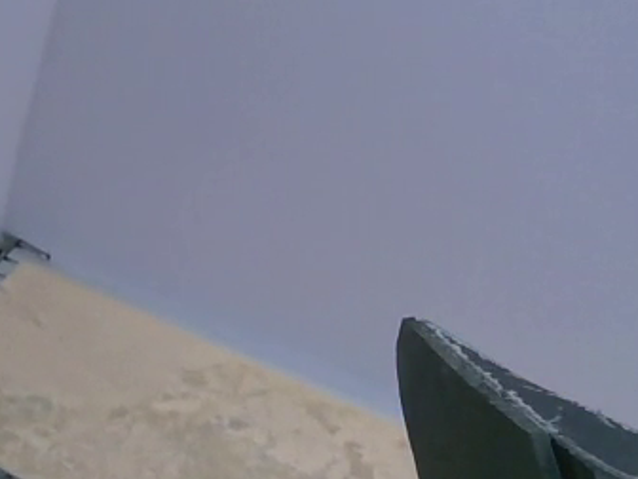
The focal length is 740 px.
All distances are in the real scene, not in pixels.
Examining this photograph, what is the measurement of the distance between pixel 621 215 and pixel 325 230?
0.878 feet

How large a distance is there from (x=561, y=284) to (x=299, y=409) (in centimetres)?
28.1

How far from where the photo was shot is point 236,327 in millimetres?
807

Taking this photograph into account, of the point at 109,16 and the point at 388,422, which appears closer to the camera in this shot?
the point at 109,16

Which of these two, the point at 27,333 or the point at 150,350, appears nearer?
the point at 27,333

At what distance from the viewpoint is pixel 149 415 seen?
0.67 m

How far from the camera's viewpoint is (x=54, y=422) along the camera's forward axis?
61.4 cm

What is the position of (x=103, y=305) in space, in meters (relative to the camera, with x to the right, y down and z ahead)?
(-0.226, 0.069, 0.759)

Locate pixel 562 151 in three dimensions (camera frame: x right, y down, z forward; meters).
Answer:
(0.212, -0.078, 0.679)

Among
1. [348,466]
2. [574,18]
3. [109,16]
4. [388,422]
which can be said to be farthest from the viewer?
[388,422]

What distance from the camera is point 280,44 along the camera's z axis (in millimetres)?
662

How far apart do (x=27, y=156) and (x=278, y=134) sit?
0.889ft

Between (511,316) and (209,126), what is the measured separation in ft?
1.15

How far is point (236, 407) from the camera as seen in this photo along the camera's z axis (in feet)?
2.37

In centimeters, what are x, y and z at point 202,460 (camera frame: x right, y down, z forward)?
(-10.4, 19.5, 65.1)

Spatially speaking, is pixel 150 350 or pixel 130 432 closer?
pixel 130 432

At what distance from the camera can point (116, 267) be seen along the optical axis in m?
0.80

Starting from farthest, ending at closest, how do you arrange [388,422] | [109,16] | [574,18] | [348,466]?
[388,422]
[348,466]
[109,16]
[574,18]

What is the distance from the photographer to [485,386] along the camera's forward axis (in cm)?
11.2

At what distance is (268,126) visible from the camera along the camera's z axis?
700 mm

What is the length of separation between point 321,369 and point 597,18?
1.416 ft

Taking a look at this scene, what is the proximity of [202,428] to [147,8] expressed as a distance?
1.279 feet

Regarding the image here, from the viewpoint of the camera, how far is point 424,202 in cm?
71.8
